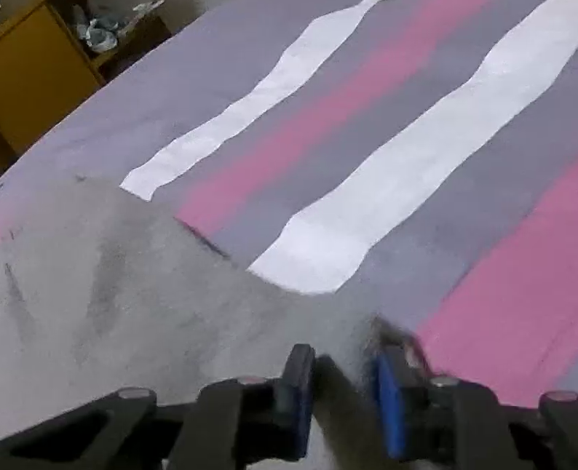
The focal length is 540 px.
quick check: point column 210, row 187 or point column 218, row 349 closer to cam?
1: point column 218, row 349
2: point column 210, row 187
1
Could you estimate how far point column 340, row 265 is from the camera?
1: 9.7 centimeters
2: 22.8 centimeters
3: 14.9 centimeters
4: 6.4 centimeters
2
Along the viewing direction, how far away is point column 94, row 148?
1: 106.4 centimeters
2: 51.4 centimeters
2
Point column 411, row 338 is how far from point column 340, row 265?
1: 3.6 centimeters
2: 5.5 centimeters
2
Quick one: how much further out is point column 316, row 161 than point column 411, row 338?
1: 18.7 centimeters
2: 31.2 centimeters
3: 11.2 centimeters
3
